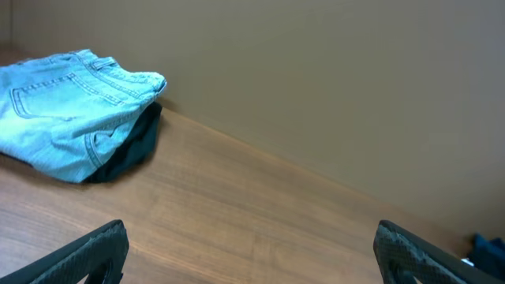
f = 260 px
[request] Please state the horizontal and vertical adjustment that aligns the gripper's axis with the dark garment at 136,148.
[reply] You'd move 19.4 centimeters to the left and 12.3 centimeters down.
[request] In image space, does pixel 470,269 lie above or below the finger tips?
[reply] In the picture, pixel 470,269 is below the finger tips.
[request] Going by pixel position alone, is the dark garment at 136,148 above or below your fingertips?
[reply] In the shot, the dark garment at 136,148 is above the fingertips.
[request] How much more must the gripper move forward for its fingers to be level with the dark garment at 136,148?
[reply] Roughly 30.4 centimeters.
